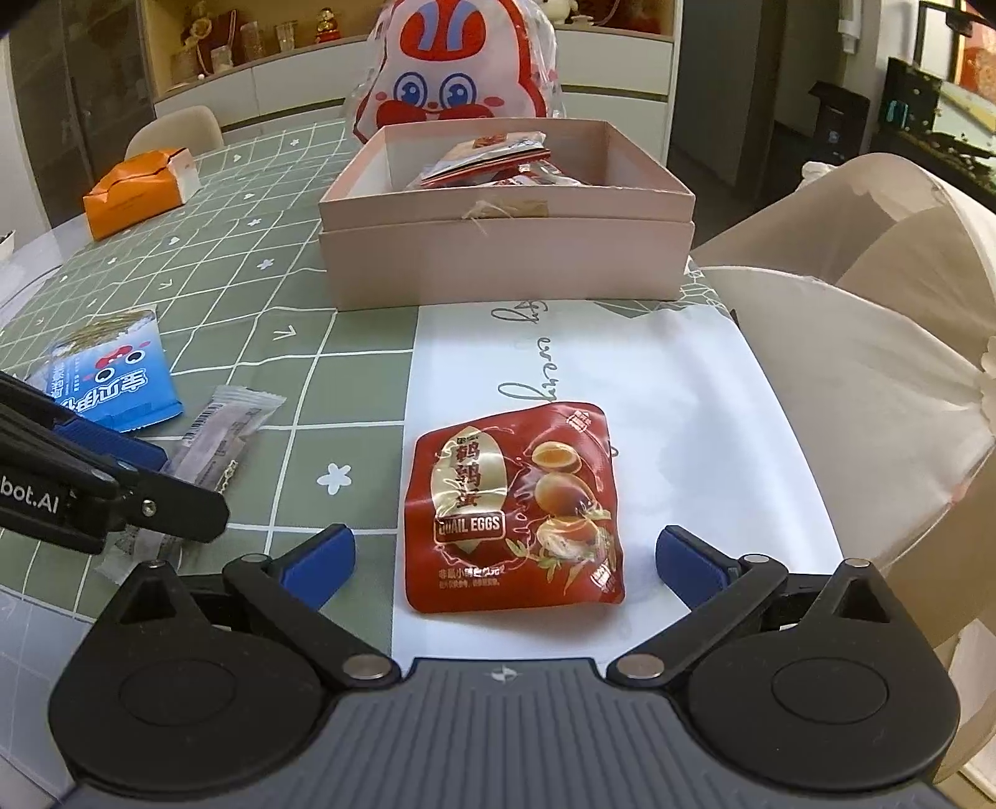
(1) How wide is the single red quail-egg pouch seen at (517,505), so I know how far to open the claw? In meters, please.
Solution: 0.071 m
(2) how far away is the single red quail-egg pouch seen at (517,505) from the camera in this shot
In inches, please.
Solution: 5.8 in
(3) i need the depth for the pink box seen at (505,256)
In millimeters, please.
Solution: 231 mm
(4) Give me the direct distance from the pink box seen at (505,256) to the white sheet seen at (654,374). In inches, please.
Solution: 3.8 in
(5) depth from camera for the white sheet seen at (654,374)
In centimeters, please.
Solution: 21.0 cm
